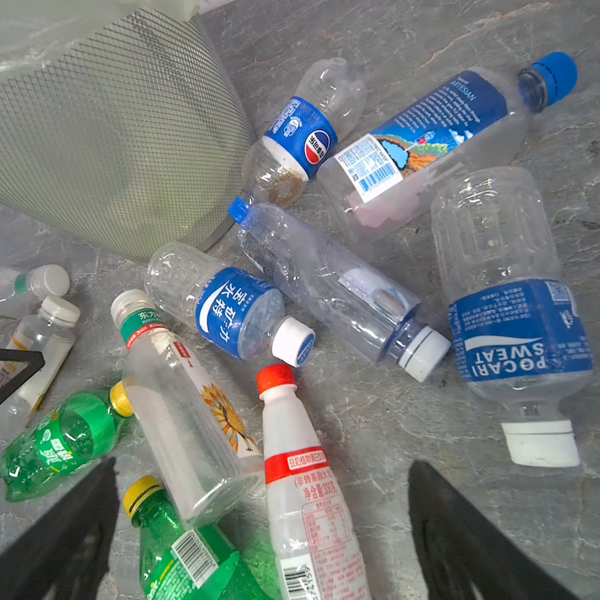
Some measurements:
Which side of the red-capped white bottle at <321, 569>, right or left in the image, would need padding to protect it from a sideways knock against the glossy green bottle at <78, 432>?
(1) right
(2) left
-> 2
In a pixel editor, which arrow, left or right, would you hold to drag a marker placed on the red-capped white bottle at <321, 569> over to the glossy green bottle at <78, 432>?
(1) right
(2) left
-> 2
